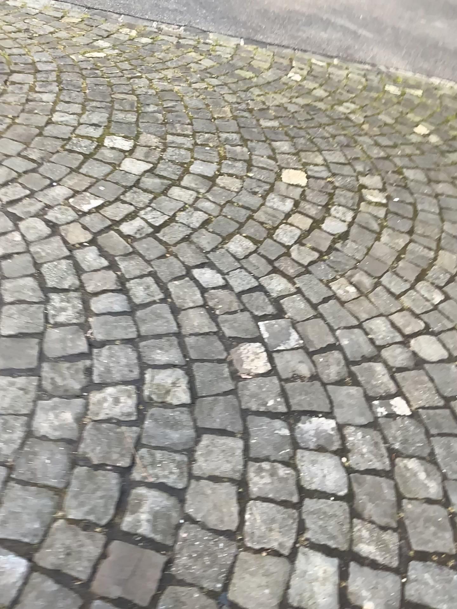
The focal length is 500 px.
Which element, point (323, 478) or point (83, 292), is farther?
point (83, 292)

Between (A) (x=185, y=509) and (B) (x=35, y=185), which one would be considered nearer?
(A) (x=185, y=509)

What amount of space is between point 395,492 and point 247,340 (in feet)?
1.58

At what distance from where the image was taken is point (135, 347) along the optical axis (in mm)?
1204

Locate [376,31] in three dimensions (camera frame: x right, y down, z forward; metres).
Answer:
(1.05, -1.88, 3.56)

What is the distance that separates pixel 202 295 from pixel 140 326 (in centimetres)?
21

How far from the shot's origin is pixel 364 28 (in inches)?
139

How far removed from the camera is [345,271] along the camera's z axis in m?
1.57

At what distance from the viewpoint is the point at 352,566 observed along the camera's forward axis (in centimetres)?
92

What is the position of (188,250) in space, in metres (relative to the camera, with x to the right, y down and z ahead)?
(-0.12, -0.14, 1.50)

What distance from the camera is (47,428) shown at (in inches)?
40.2

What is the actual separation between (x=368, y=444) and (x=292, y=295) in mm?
479

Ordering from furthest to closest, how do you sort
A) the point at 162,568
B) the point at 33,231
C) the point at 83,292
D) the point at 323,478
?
the point at 33,231 → the point at 83,292 → the point at 323,478 → the point at 162,568

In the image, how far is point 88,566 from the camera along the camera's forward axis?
85 cm

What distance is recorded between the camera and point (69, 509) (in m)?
0.90

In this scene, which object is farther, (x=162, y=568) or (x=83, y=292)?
(x=83, y=292)

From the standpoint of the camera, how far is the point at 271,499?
990 millimetres

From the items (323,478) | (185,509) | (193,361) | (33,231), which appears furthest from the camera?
(33,231)

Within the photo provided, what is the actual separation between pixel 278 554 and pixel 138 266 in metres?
0.81

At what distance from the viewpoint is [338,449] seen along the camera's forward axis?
3.63ft

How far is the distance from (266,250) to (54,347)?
0.71 m

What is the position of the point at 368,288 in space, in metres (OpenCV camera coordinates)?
(0.43, -0.03, 1.54)

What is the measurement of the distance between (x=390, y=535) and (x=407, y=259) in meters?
0.95
